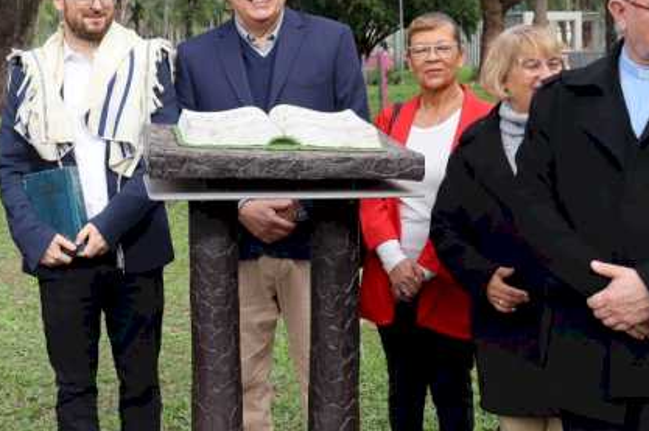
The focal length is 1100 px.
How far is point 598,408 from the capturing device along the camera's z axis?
11.2 ft

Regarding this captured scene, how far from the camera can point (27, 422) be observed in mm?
5883

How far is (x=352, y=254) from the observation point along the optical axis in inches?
129

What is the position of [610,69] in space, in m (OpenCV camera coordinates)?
(0.84, -0.44, 3.43)

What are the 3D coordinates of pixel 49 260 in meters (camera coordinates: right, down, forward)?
(-1.06, 0.18, 4.15)

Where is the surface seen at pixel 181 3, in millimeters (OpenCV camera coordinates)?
(-2918, -4333, 22288)

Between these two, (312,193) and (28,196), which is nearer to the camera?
(312,193)

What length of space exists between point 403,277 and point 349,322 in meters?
1.07

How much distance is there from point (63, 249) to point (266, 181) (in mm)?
1332

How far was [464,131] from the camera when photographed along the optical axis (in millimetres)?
4067

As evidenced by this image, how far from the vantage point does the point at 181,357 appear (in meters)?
7.25

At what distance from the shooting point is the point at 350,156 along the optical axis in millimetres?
2997

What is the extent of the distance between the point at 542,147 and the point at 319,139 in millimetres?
805

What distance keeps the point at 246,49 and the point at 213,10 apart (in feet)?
98.0

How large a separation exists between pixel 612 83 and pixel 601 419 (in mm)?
995

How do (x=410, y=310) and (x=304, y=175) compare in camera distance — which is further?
(x=410, y=310)

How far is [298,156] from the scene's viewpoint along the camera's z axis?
9.75ft

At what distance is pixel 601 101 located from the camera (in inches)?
134

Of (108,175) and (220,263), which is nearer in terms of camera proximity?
(220,263)

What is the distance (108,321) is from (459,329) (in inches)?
54.7

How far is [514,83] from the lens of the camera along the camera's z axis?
13.5ft
